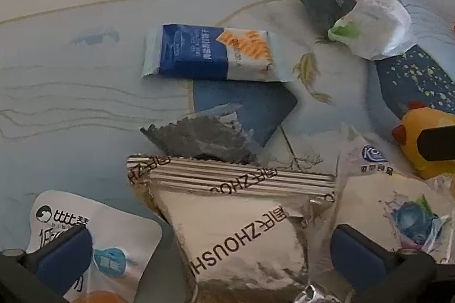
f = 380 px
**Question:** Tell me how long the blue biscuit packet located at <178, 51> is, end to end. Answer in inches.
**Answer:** around 3.8in

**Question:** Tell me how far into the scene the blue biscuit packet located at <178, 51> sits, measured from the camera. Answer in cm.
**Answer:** around 24.2cm

